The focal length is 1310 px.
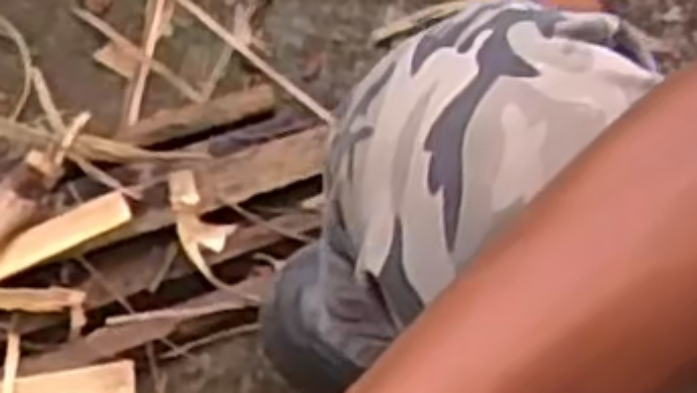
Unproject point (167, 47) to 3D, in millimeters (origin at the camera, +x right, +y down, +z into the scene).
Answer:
(-146, -120, 1054)

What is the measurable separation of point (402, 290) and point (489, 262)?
3.43 inches

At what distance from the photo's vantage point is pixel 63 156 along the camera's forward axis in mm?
934

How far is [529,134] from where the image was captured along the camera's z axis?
16.97 inches

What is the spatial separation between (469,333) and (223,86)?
73.1cm

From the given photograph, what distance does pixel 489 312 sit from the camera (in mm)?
344

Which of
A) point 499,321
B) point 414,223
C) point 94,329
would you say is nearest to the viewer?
point 499,321

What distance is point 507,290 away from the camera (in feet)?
1.140

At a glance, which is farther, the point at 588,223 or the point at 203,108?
the point at 203,108

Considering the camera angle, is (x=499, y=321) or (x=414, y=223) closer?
(x=499, y=321)

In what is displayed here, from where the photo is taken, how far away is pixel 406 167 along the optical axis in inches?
17.19

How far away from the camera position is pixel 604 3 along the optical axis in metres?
1.140

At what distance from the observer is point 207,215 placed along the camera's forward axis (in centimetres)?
92.7

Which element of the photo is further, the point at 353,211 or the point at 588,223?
the point at 353,211

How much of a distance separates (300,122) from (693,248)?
0.644 meters

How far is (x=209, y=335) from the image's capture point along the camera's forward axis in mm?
896

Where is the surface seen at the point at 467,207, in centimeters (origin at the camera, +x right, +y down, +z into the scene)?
(3.9, 0.4, 42.9)

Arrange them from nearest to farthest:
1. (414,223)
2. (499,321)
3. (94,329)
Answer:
(499,321) < (414,223) < (94,329)

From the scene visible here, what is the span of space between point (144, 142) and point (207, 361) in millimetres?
178

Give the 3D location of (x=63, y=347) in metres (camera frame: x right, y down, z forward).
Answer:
(-0.197, 0.105, 0.902)

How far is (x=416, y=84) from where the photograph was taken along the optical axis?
17.79 inches

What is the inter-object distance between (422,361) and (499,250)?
44mm

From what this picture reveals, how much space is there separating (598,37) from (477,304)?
0.532 feet
